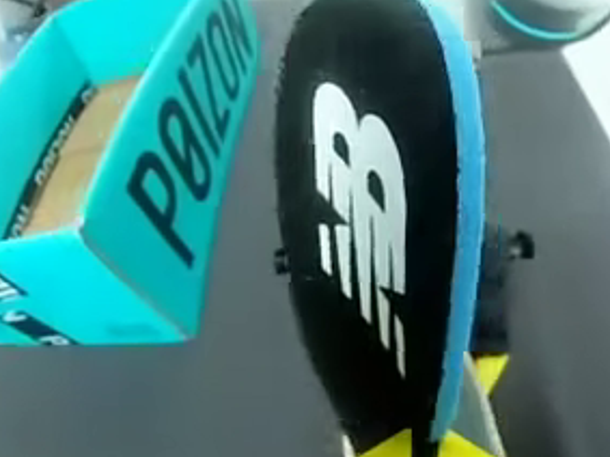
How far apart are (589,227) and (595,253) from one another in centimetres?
2.7

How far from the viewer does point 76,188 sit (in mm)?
510

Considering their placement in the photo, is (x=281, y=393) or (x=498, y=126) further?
(x=498, y=126)

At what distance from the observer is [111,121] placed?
57.0cm

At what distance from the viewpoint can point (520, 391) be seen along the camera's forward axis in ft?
0.896

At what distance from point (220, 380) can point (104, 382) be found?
118 mm

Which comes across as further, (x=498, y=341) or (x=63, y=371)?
(x=63, y=371)

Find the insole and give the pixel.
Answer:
(380, 223)

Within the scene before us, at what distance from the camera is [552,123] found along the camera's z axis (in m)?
0.406

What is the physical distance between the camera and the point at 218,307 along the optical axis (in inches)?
14.67

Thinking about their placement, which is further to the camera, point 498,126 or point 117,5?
point 117,5

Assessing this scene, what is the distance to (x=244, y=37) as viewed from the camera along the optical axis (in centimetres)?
51.2

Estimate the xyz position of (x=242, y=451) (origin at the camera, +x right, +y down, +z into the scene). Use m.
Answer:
(-0.053, 0.156, 0.299)

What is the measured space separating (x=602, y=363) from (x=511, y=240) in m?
0.134

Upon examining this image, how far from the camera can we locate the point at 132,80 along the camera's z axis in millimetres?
621

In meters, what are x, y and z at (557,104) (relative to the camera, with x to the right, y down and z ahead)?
(0.262, -0.140, 0.422)

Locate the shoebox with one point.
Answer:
(87, 184)

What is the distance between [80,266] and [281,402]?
0.168 meters

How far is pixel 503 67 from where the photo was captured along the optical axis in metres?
0.473
